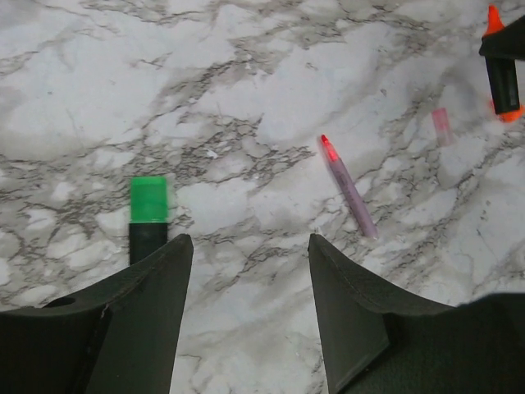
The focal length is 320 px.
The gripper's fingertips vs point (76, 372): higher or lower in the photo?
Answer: higher
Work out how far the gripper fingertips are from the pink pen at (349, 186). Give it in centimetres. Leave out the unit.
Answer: 16.3
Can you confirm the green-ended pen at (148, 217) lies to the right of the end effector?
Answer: no
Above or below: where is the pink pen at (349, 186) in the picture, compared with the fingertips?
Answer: above
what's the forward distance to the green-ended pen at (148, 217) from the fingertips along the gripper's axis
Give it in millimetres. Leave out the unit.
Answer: 58
